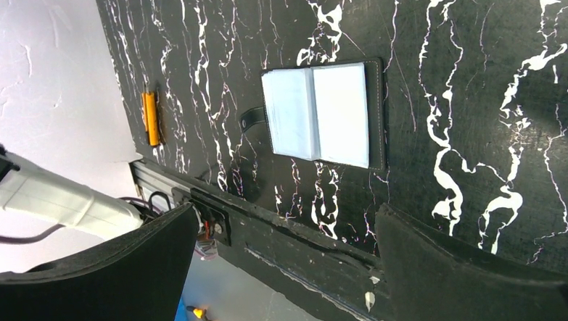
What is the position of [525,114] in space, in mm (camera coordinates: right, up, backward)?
(162, 31, -207)

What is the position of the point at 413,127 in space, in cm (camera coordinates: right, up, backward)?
(11.0, 2.8, -26.6)

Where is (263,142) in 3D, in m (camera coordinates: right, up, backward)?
(-0.026, 0.024, -0.414)

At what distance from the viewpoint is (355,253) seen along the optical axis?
361 millimetres

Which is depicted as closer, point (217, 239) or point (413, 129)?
point (413, 129)

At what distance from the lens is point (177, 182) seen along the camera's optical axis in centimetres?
66.3

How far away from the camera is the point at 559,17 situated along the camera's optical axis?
183mm

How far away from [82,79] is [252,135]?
507mm

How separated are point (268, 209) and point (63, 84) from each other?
552mm

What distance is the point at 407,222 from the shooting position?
0.112 meters

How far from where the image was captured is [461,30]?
0.220 meters

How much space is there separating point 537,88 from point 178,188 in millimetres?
614

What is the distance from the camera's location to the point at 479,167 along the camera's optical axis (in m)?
0.237

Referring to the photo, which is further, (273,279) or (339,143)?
(273,279)

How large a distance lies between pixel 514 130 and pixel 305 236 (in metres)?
0.271

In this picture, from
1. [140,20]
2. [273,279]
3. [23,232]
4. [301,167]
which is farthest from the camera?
[23,232]

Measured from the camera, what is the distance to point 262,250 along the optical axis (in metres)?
0.503

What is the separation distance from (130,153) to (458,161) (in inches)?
30.60

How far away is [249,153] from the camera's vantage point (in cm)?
44.5

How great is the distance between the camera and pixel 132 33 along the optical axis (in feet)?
1.957

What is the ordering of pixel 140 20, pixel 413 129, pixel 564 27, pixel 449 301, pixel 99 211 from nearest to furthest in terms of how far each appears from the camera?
pixel 449 301 → pixel 564 27 → pixel 413 129 → pixel 99 211 → pixel 140 20

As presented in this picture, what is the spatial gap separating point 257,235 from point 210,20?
1.047 feet

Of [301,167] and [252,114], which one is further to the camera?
[252,114]
